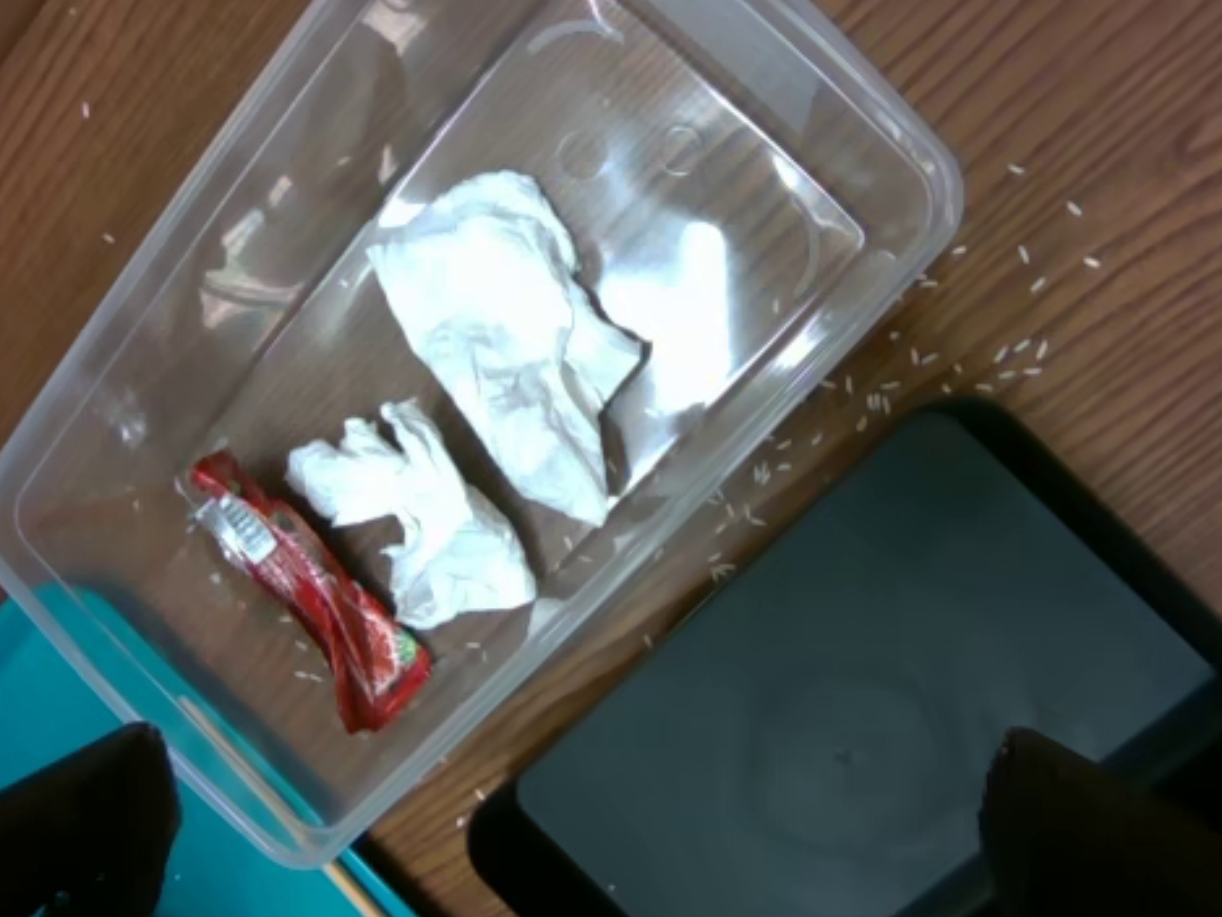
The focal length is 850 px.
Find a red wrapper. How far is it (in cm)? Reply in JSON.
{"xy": [272, 544], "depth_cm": 36.7}
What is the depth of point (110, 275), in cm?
39.4
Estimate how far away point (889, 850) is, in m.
0.346
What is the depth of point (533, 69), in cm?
33.8
